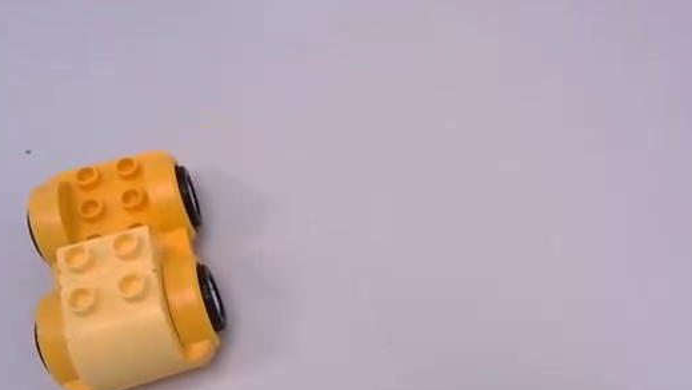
Give me the width of the paler sloped block seen at (124, 330), please. Give it in cm.
5.3 centimetres
How far does the camera sit from the paler sloped block seen at (124, 330), in cm?
17.1 centimetres
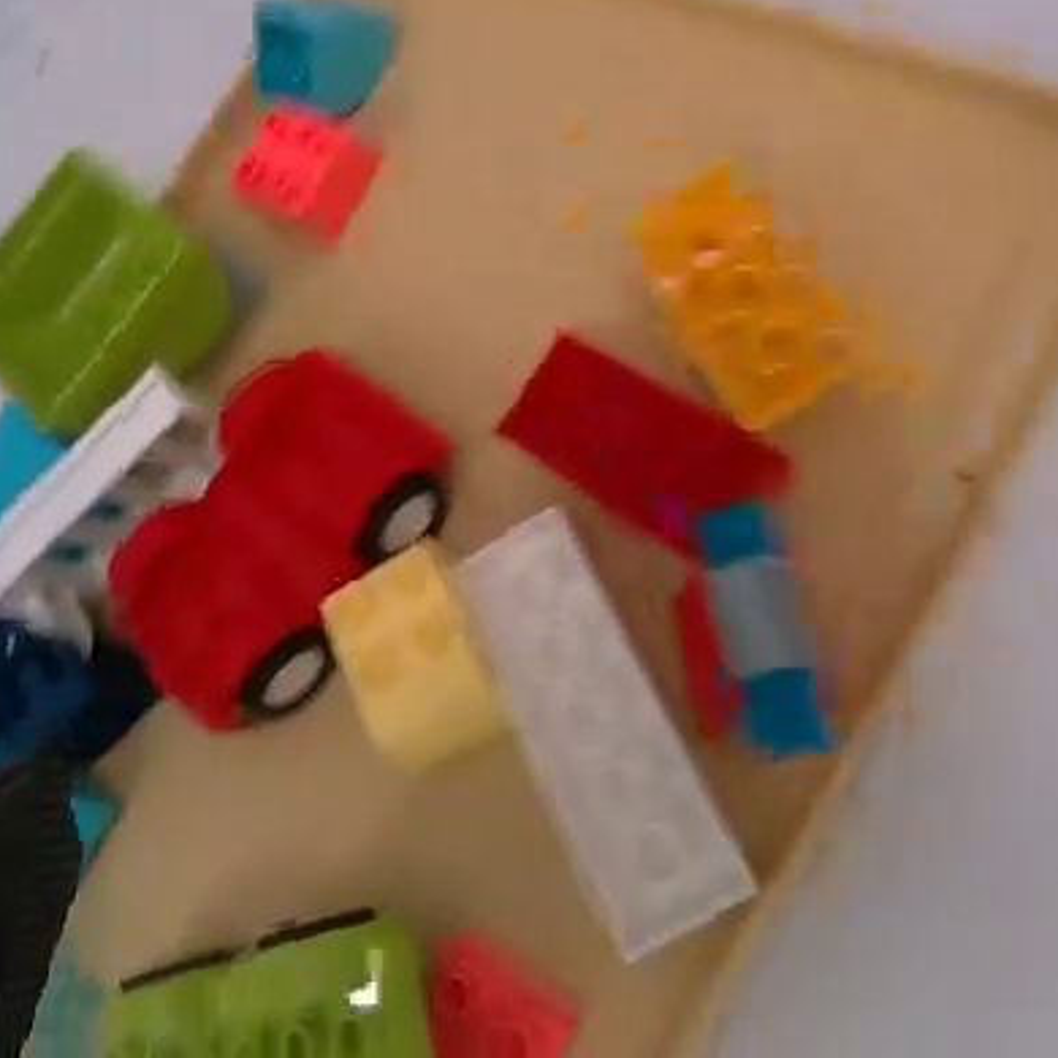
Give me the width of the orange block seen at (744, 302), please. Give it in cm.
3.9 centimetres
How far does the camera sit from the small red block seen at (313, 169), in cm?
31.5 centimetres
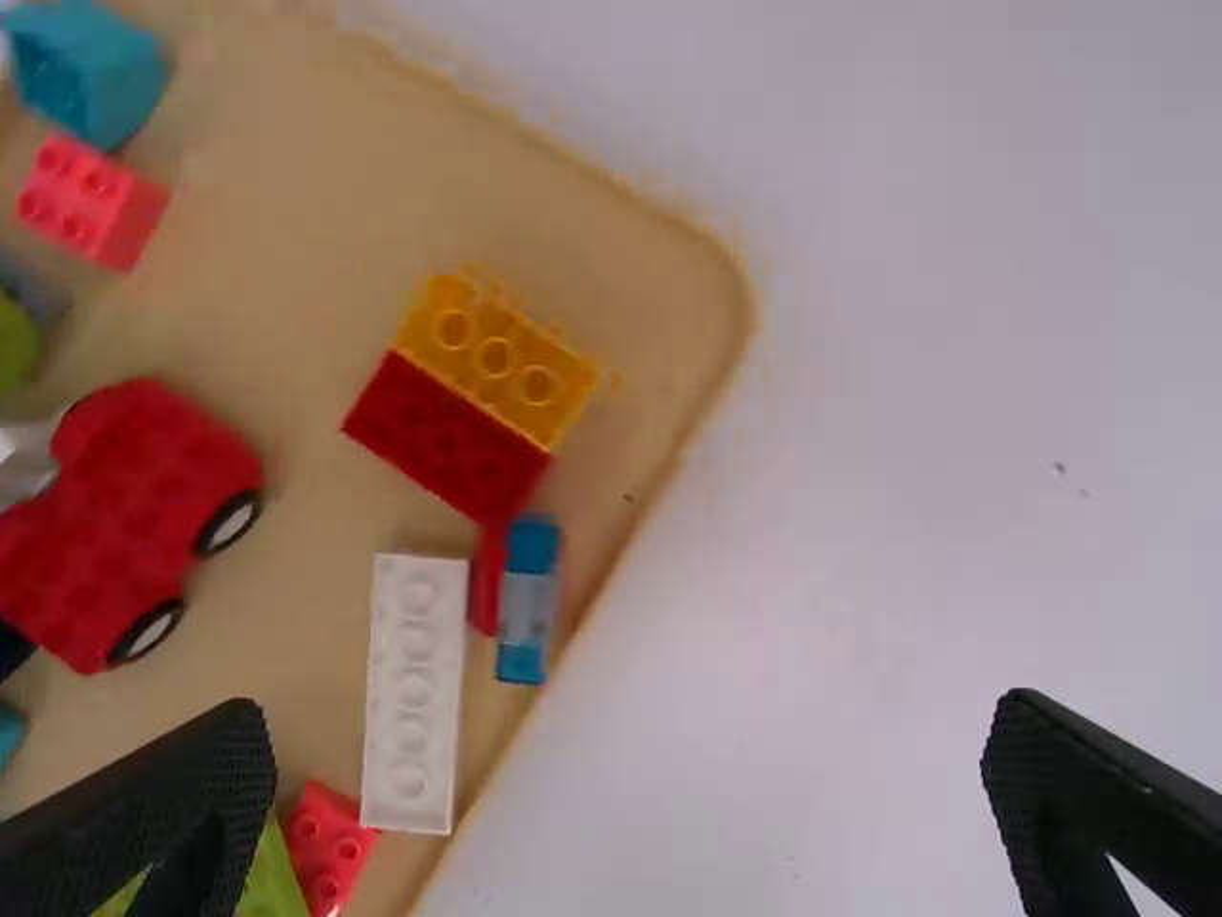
Give me the width of the long white brick seen at (415, 692), please. Give it in cm.
3.2 centimetres
How far does the camera sit from the red car seen at (136, 516), in cm?
24.7 centimetres
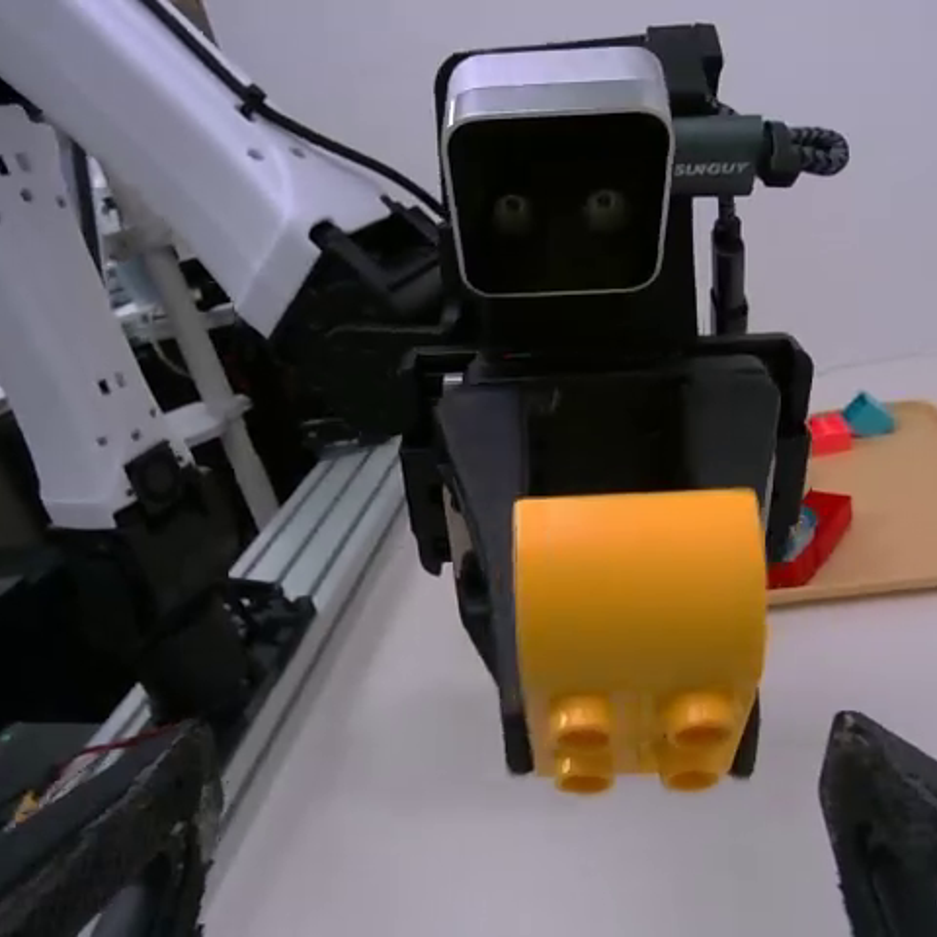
Give me the width of the block seen at (643, 615), please. Give it in cm.
3.1 centimetres
How far does the camera sit from the block seen at (643, 615), in cm?
9.5 centimetres
